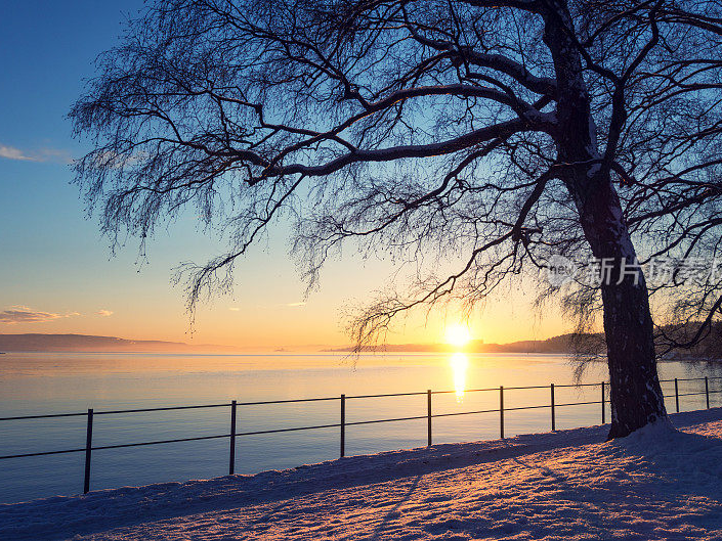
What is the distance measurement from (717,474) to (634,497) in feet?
5.38

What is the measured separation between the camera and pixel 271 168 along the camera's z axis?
9823mm

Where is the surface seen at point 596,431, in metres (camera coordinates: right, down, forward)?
(5.56, 3.79, 13.29)

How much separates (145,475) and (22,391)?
115 ft

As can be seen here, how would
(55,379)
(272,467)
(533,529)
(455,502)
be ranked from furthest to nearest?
(55,379) → (272,467) → (455,502) → (533,529)

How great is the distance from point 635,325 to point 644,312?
12.8 inches

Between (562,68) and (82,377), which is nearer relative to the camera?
(562,68)

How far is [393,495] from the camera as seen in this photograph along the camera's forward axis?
7103 mm

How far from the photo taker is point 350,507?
6.61 metres

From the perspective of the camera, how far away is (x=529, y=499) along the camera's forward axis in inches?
242

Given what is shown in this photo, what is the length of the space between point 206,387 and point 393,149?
1866 inches

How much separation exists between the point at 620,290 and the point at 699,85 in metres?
4.19

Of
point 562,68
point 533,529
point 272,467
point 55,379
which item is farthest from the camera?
point 55,379

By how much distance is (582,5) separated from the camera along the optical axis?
9.42 m

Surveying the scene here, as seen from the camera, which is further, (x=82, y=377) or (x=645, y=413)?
(x=82, y=377)

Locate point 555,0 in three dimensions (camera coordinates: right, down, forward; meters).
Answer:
(3.40, -4.73, 9.85)

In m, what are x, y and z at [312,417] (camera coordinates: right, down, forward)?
(-2.67, 8.19, 31.41)

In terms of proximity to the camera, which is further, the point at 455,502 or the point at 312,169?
the point at 312,169

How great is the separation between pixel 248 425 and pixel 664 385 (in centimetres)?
4019

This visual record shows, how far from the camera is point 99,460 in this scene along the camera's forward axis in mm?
20483

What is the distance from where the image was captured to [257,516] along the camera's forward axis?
638 centimetres

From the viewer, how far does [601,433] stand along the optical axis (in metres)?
12.7

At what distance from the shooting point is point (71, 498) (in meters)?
7.39
